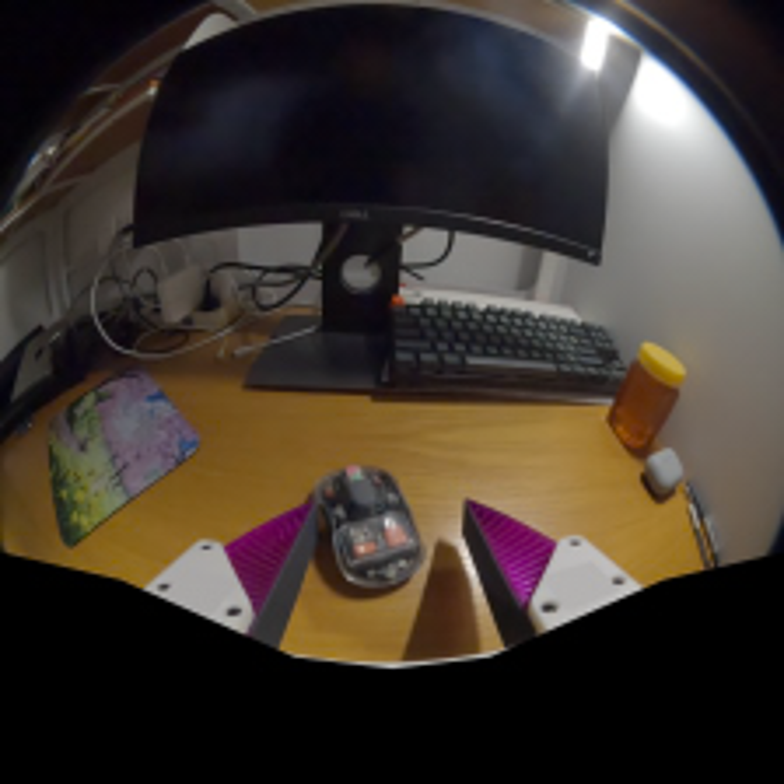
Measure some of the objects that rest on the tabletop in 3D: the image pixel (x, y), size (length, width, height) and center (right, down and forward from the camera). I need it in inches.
transparent computer mouse: [376, 540]; [3.4, 2.1, 1.5]; [-0.6, 3.5, 7.4] in

